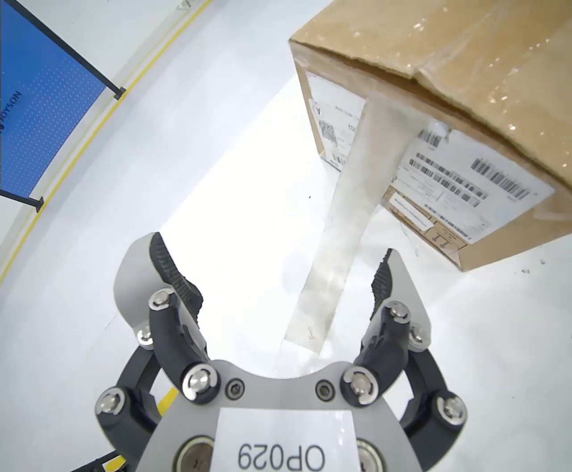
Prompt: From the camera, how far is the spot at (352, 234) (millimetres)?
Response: ~264 mm

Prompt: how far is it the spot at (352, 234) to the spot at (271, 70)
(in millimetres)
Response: ~1551 mm

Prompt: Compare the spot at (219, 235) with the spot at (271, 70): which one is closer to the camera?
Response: the spot at (219, 235)

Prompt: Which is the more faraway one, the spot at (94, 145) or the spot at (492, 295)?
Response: the spot at (94, 145)

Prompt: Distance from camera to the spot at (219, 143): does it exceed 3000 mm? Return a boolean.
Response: false

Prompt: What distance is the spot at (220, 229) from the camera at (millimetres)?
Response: ~347 mm

